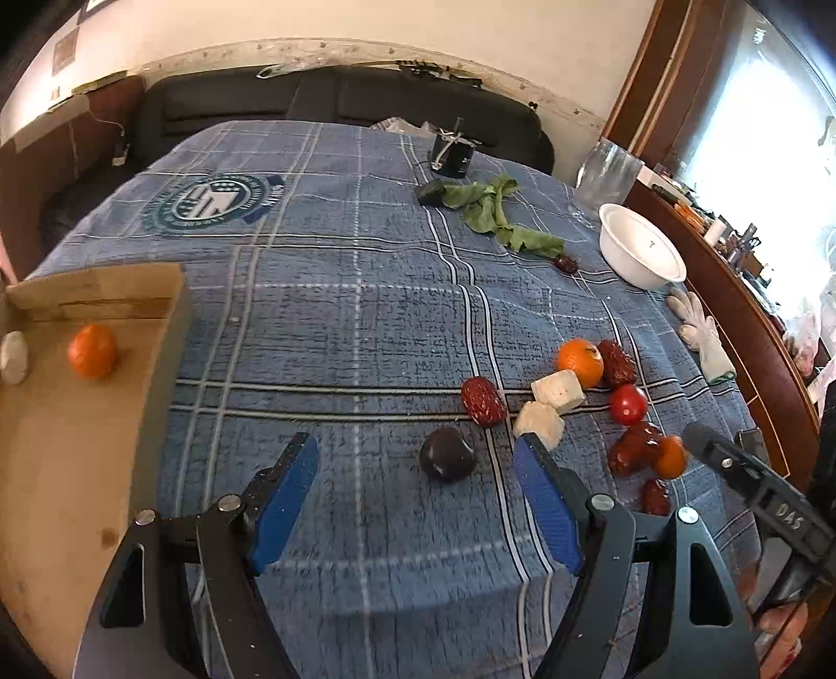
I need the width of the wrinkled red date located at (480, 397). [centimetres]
1.9 centimetres
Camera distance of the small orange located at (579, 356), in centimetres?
19.4 centimetres
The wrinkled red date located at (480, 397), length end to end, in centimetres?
2.9 centimetres
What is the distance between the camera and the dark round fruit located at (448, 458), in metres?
0.138 metres
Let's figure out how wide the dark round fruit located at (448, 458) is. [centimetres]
2.3 centimetres
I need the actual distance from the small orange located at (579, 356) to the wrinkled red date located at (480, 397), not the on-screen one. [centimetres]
8.3 centimetres
